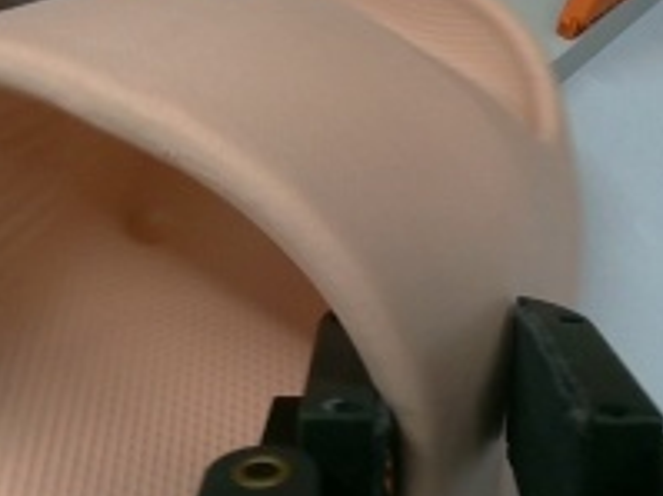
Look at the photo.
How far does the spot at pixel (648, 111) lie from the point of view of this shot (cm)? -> 20.1
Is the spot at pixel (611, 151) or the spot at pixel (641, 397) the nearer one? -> spot at pixel (641, 397)
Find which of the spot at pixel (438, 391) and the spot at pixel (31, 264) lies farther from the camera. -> spot at pixel (31, 264)
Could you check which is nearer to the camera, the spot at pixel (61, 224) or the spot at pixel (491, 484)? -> spot at pixel (491, 484)
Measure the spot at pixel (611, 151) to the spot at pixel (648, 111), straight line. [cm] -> 2.2
